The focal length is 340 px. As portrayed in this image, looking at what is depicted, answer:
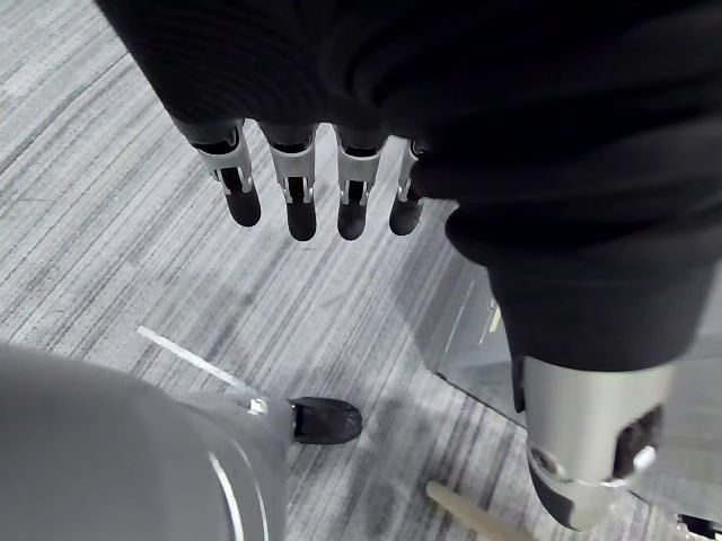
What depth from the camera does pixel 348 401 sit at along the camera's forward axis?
539mm

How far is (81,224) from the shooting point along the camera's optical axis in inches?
21.11

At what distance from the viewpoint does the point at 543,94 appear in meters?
0.046

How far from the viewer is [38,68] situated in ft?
1.926

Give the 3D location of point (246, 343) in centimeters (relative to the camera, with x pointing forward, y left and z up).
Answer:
(53.4, 19.4, -9.6)

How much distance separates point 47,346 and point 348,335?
0.428 metres

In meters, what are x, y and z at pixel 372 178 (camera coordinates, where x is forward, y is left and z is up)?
(0.155, -0.001, 0.047)

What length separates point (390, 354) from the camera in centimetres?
57.2

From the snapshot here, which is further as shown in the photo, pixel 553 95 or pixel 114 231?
pixel 114 231

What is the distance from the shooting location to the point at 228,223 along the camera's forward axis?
58.2 centimetres

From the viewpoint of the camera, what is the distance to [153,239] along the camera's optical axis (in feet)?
1.810

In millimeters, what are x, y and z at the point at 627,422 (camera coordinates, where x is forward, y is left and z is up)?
(74, -56, -31)

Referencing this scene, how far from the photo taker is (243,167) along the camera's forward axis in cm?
14.4

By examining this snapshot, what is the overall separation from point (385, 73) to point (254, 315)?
534 millimetres

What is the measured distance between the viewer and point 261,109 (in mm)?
81

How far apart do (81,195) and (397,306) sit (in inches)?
21.42

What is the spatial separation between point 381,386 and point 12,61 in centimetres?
85.2

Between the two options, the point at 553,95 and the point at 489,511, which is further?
the point at 489,511

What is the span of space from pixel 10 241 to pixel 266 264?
0.374m

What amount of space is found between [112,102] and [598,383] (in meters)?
0.803
